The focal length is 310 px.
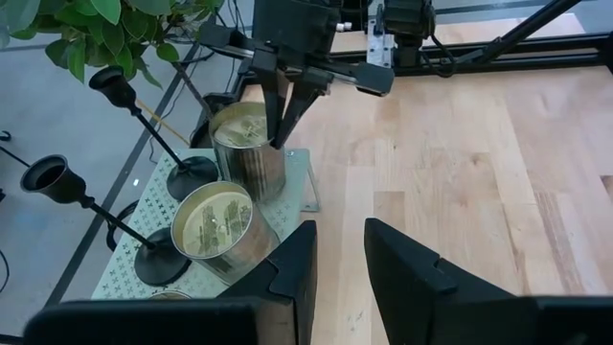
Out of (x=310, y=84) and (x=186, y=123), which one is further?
(x=186, y=123)

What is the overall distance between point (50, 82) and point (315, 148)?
3.050m

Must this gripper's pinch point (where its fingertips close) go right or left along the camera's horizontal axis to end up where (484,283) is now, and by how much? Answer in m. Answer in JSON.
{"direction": "right", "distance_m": 0.025}

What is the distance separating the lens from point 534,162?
494 millimetres

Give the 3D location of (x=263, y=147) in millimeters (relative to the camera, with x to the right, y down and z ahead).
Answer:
(-45, -29, 312)

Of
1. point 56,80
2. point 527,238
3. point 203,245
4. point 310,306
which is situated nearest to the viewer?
point 310,306

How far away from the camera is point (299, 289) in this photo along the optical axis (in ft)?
0.206

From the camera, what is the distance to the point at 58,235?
1670 mm

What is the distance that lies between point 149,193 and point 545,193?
0.573m

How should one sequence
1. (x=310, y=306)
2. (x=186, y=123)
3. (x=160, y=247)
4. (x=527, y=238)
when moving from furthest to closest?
(x=186, y=123) > (x=527, y=238) > (x=160, y=247) > (x=310, y=306)

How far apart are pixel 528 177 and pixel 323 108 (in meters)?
0.383

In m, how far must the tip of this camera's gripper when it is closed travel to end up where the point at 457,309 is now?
0.061

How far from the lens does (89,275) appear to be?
1494 millimetres

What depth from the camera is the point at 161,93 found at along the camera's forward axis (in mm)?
2212

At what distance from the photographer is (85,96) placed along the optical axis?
7.787 ft

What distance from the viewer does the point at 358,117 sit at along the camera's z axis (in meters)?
0.615

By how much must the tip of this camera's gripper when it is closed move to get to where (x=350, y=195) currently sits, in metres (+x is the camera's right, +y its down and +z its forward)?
(0.058, 0.014, 0.409)

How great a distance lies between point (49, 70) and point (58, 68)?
0.306 feet

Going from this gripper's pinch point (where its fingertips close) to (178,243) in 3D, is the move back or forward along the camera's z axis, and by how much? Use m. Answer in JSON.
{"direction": "forward", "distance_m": 0.155}

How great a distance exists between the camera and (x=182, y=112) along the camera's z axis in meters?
2.055

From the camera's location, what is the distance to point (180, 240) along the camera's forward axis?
271mm

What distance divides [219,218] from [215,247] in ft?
0.092

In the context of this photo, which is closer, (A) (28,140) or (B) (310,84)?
(B) (310,84)

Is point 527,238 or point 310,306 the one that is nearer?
point 310,306

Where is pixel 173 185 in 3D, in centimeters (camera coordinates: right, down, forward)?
(-17.6, 1.2, 40.3)

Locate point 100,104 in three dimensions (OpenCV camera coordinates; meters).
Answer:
(-1.548, -0.526, 2.274)

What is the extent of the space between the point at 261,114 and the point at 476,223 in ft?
1.143
